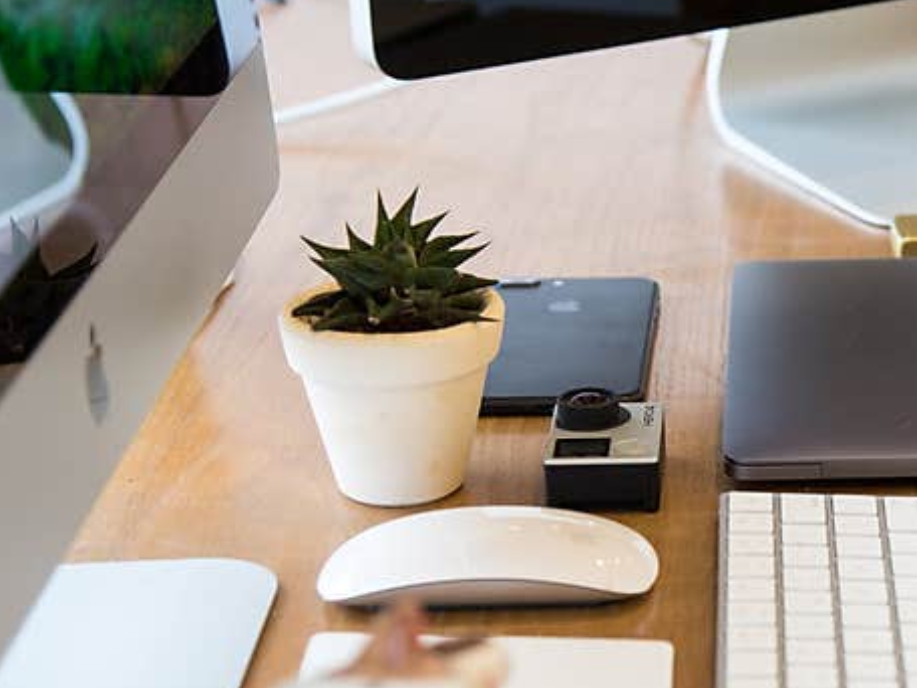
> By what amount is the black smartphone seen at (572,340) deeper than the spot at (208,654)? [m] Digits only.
0.192
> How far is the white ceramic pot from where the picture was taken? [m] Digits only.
1.020
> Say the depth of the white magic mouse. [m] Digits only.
0.978
